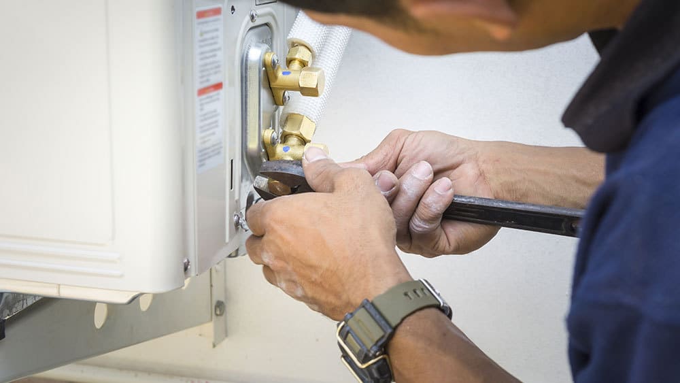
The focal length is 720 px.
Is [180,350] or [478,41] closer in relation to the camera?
[478,41]

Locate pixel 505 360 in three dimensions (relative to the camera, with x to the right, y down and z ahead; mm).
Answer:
(233, 237, 1009)

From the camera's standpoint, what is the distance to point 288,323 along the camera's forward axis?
3.54 ft

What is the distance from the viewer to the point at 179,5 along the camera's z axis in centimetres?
52

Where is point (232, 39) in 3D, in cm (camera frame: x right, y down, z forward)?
(-9, -13, 61)

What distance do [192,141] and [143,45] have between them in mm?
84

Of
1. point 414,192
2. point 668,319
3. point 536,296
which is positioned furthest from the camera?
point 536,296

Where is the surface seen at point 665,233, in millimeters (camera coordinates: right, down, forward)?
(133, 17, 294)

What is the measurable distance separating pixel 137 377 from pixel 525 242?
2.08ft

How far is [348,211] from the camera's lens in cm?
57

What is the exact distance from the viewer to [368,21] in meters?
0.34

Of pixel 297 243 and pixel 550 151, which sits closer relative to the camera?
pixel 297 243

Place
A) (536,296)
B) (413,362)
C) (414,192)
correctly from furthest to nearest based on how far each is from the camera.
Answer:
(536,296) → (414,192) → (413,362)

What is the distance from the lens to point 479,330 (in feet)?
3.30

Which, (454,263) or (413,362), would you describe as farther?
(454,263)

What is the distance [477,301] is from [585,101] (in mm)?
686

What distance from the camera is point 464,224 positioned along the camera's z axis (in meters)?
0.73

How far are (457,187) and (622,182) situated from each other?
1.49 feet

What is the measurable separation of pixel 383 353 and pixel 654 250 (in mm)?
259

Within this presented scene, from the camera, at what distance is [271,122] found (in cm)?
74

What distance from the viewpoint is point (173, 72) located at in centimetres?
52

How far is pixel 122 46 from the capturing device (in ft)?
1.69

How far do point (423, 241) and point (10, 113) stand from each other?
0.39 meters
